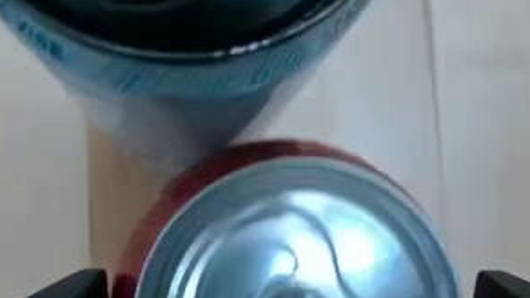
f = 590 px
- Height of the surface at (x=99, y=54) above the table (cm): 15
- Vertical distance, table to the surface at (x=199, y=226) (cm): 12
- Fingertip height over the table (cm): 11
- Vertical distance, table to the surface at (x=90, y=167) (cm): 0
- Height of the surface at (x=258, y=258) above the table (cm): 12
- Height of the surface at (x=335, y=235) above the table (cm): 12
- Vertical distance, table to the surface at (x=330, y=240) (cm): 12
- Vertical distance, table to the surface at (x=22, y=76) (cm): 0
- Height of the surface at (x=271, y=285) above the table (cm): 12
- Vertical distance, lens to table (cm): 22
